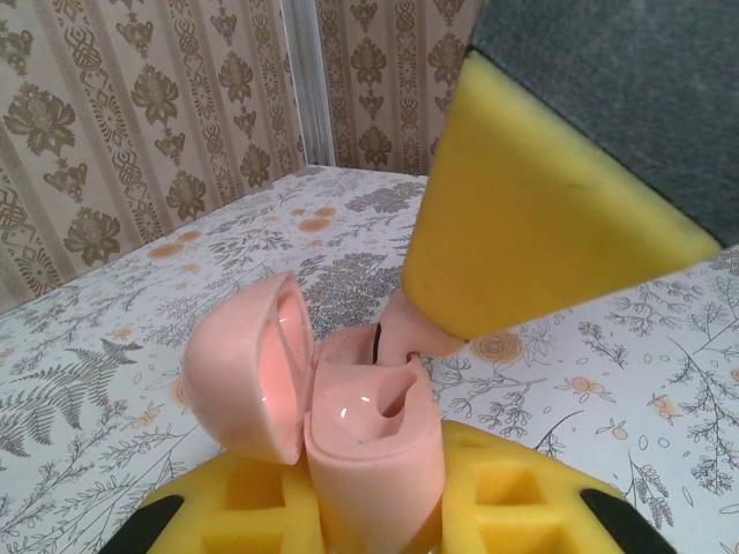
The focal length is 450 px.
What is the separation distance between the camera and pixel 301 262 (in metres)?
0.487

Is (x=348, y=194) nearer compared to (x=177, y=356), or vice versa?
(x=177, y=356)

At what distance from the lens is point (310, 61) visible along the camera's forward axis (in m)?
0.763

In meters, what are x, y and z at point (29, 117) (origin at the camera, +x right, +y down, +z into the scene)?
(-0.358, -0.167, 0.464)

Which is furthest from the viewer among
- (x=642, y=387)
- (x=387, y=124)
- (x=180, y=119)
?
(x=387, y=124)

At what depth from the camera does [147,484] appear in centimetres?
26.3

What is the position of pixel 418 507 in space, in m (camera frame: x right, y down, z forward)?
(0.006, 0.033, 0.064)

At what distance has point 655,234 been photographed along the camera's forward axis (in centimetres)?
4.7

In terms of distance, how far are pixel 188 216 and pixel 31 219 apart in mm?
200

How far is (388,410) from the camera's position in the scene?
0.076 meters

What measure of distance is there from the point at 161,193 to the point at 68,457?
40.9cm

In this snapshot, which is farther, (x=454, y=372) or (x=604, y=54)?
(x=454, y=372)

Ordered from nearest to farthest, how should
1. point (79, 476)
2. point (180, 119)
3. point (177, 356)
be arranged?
point (79, 476), point (177, 356), point (180, 119)

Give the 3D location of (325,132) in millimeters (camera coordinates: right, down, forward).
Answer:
(-89, -267, 823)

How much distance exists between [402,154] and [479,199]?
0.751m

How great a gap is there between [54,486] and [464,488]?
30.1 centimetres

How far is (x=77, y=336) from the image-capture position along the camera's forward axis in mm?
399

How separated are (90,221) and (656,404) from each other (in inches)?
23.52

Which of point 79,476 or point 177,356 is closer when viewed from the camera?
point 79,476

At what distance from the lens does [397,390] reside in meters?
0.077

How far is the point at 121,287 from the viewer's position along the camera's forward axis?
0.471m

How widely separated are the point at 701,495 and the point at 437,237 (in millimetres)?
258

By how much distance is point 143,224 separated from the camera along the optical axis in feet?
1.955
